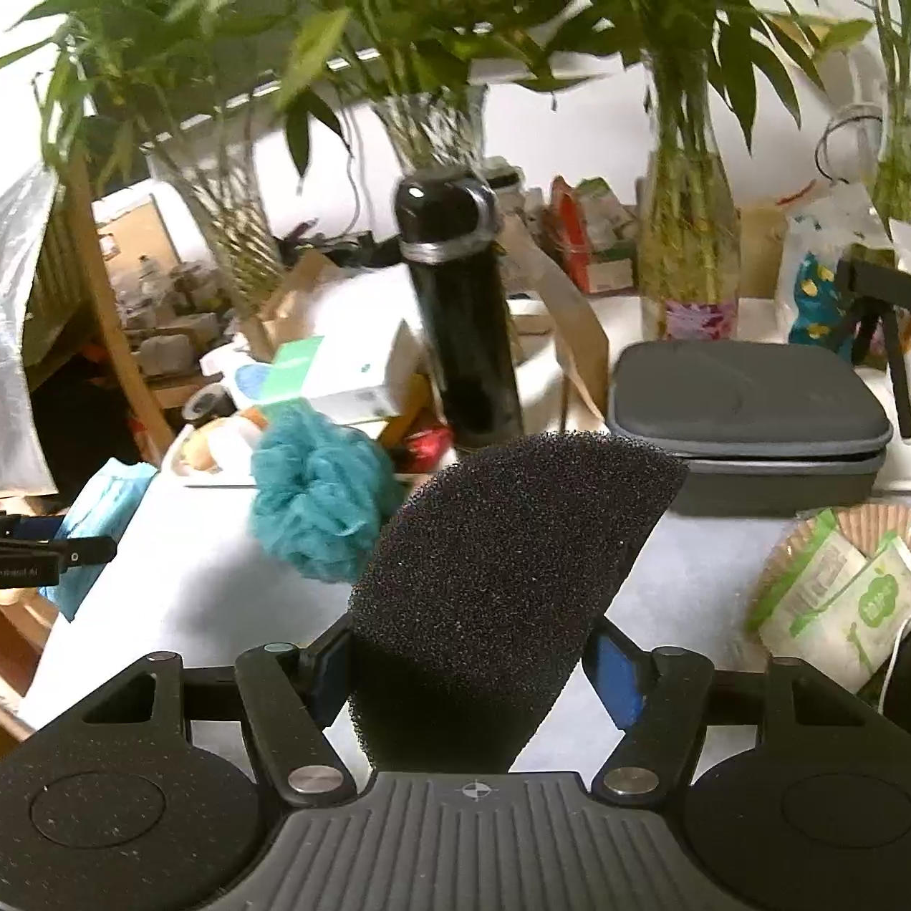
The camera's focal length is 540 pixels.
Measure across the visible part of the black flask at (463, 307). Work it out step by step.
Physical size ≈ 5.9 cm
Endpoints: (420, 314), (505, 302)
Apparent size = sqrt((505 - 420)^2 + (314 - 302)^2) = 86 px
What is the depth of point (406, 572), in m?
0.120
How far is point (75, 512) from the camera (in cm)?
31.5
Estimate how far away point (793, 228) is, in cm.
42.6
